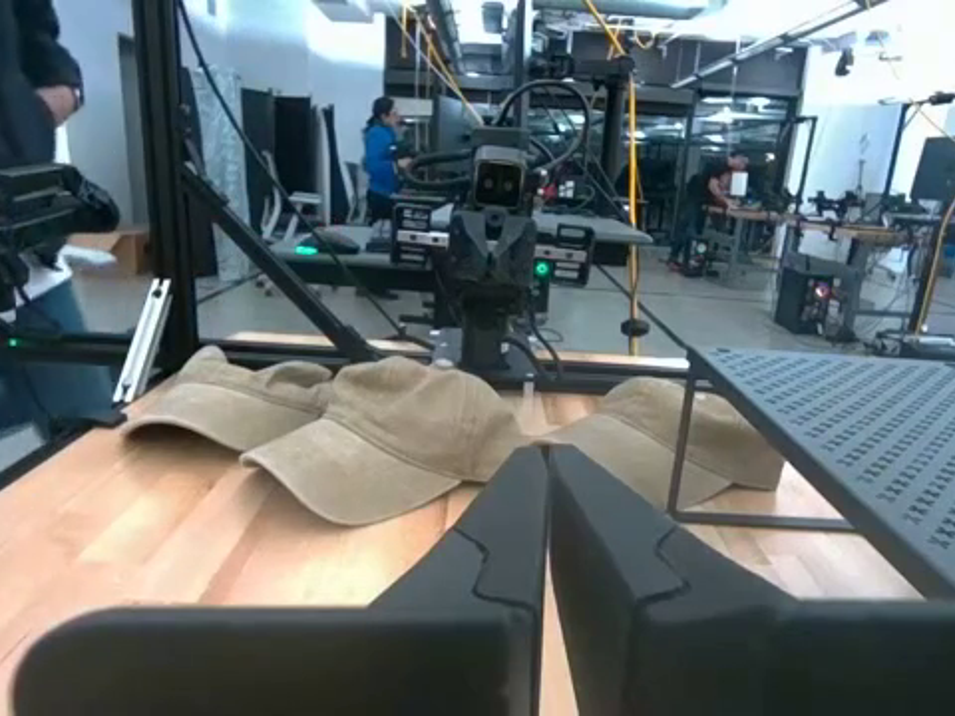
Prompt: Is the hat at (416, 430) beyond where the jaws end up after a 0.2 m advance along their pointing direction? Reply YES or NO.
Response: YES

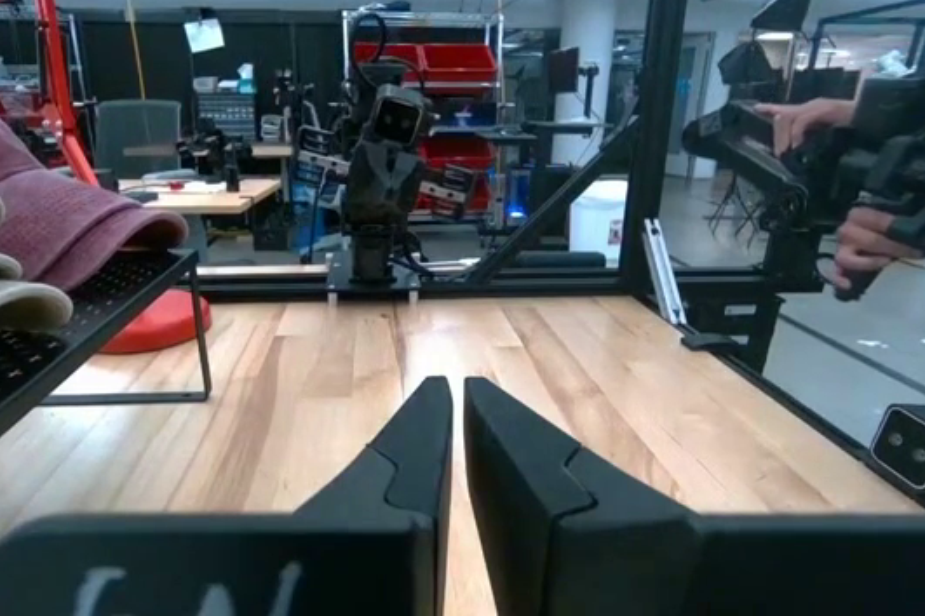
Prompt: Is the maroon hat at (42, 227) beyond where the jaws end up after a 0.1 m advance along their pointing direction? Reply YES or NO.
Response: YES

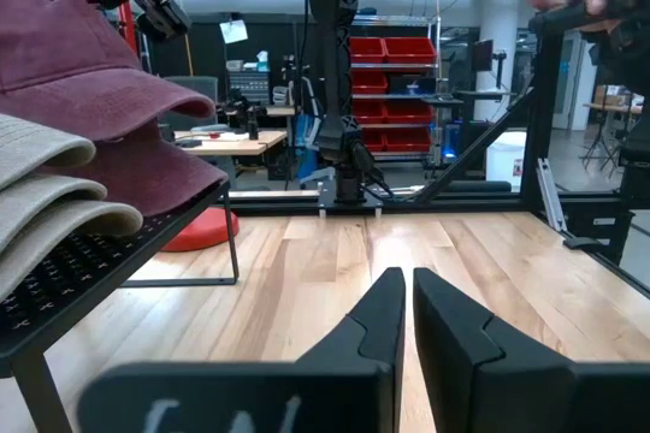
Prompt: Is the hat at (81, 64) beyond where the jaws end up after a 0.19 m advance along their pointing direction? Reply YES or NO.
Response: YES

